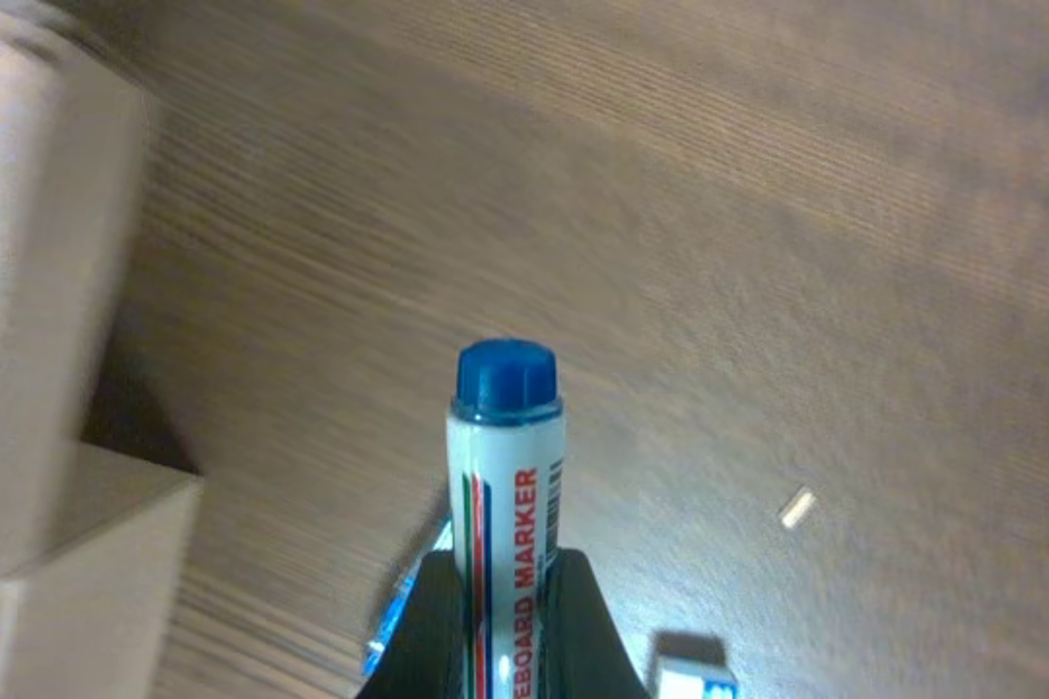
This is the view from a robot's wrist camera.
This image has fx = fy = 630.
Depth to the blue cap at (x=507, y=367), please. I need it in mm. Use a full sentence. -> Measured from the camera, the blue cap at (x=507, y=367) is 76 mm away.
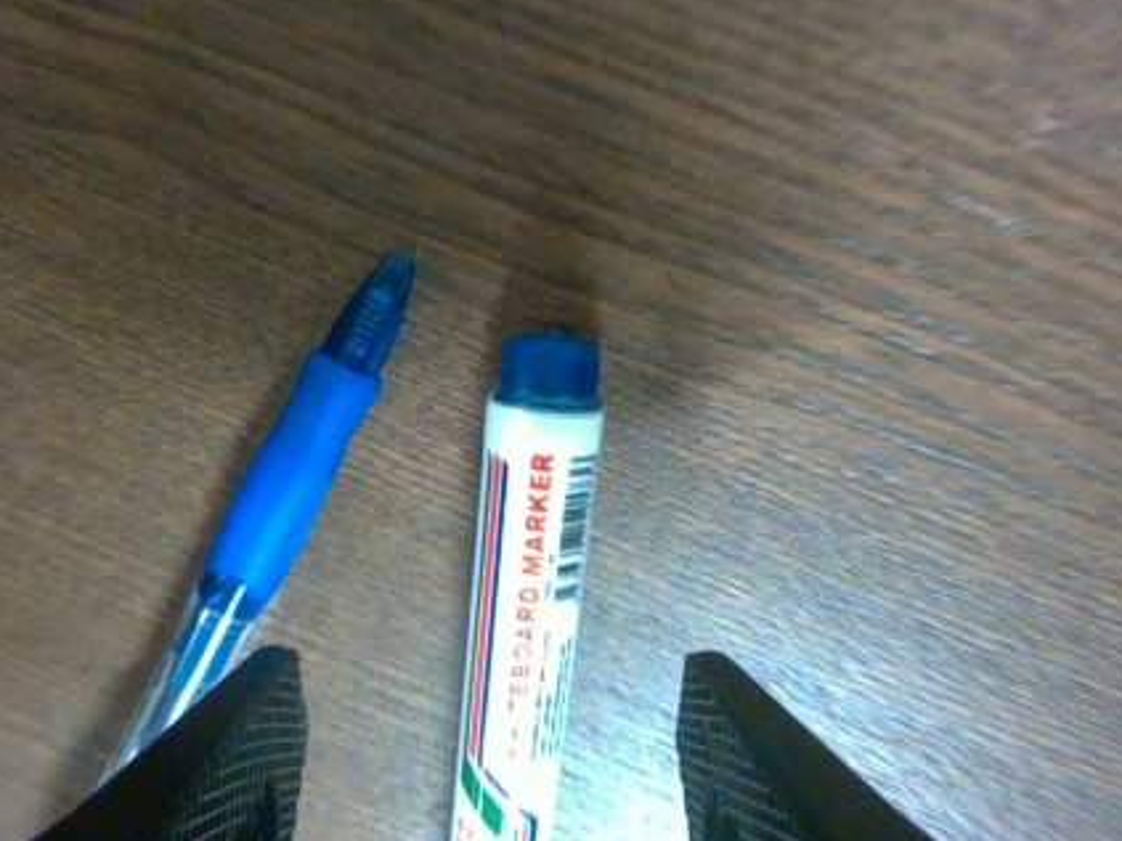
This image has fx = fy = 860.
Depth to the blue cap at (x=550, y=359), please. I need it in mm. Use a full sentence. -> Measured from the camera, the blue cap at (x=550, y=359) is 112 mm away.
